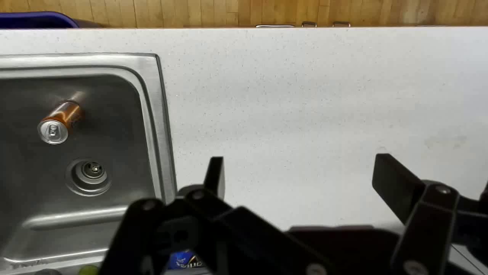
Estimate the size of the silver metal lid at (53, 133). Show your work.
Actual size ≈ 5.1 cm
Opposite edges: (53, 119), (53, 144)
Apparent size = 144 − 119 = 25 px
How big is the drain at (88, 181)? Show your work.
Actual size ≈ 9.9 cm
Opposite edges: (88, 159), (88, 195)
Apparent size = 195 − 159 = 36 px
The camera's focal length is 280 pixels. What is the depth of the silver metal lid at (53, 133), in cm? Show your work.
Distance = focal length × actual size / apparent size = 280 × 5.1 / 25 = 57.1 cm
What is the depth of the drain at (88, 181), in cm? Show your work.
Distance = focal length × actual size / apparent size = 280 × 9.9 / 36 = 77.0 cm
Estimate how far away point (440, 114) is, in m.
0.706
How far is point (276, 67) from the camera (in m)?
0.572
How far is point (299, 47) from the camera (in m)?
0.565
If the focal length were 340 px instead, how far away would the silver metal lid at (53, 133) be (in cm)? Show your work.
Distance = focal length × actual size / apparent size = 340 × 5.1 / 25 = 69.4 cm
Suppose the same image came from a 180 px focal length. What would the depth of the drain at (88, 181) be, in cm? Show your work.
Distance = focal length × actual size / apparent size = 180 × 9.9 / 36 = 49.5 cm
